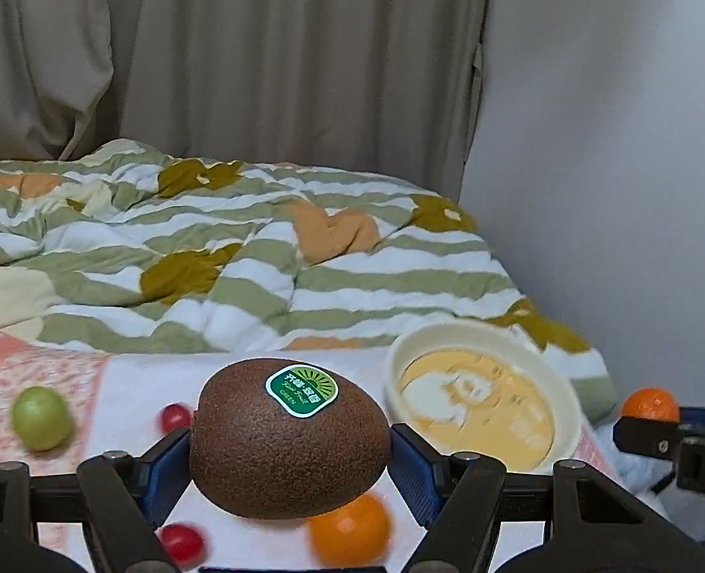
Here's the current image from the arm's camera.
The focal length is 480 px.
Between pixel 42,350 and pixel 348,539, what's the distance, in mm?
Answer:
That's roughly 352 mm.
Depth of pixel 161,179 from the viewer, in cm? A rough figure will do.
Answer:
Approximately 113 cm.
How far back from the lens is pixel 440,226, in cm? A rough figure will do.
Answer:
118 cm, roughly.
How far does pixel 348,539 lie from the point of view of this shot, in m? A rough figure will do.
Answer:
Somewhere near 0.28 m.
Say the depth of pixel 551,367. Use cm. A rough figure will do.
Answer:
About 47 cm from the camera.
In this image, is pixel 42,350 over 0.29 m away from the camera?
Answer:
yes
